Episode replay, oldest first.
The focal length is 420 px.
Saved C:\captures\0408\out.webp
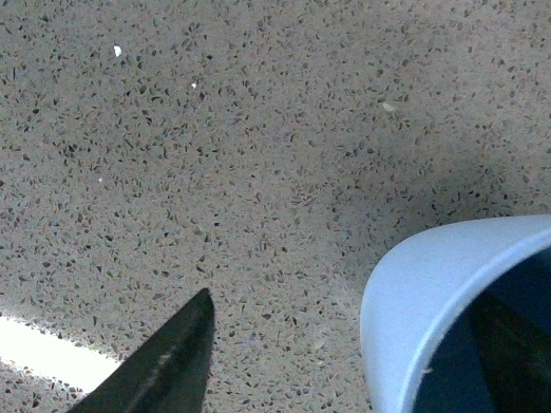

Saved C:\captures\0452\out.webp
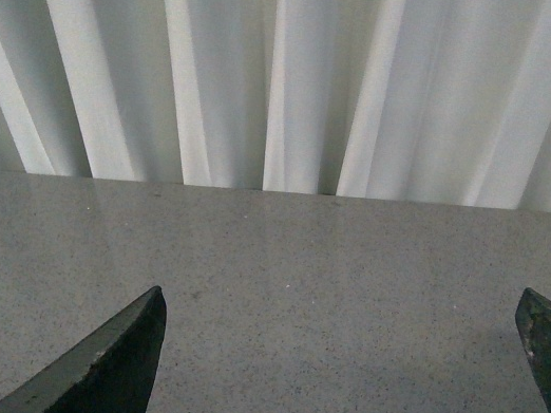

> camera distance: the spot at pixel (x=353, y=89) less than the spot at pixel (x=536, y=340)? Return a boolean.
false
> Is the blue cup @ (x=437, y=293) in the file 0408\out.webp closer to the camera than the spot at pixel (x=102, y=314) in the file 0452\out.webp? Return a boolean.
true
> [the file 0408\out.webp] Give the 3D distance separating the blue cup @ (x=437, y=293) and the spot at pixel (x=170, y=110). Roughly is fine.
129 millimeters
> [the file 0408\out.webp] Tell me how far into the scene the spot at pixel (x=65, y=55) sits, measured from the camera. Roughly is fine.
171 millimeters
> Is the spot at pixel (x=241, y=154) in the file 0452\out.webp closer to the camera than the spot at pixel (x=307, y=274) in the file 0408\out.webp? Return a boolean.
false
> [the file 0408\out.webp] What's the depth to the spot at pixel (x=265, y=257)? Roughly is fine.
162 millimeters
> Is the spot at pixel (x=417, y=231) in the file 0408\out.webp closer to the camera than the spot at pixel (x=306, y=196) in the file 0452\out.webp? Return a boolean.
true
